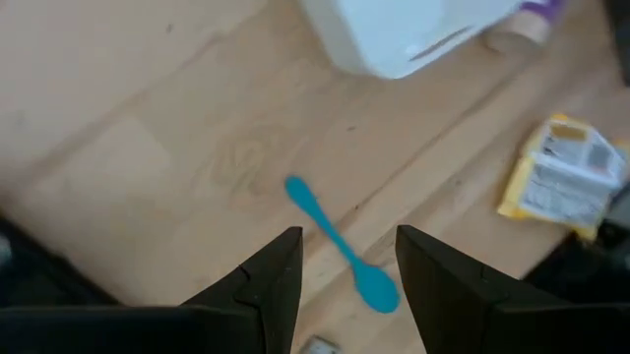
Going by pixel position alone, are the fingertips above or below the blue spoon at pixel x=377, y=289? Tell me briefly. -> In the shot, the fingertips are above the blue spoon at pixel x=377, y=289.
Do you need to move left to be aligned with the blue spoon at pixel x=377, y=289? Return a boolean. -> false
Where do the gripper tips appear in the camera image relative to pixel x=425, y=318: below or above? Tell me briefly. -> In the camera image, the gripper tips are above pixel x=425, y=318.
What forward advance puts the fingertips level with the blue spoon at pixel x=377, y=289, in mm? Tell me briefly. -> The approach-axis offset between the TCP and the blue spoon at pixel x=377, y=289 is 178 millimetres.
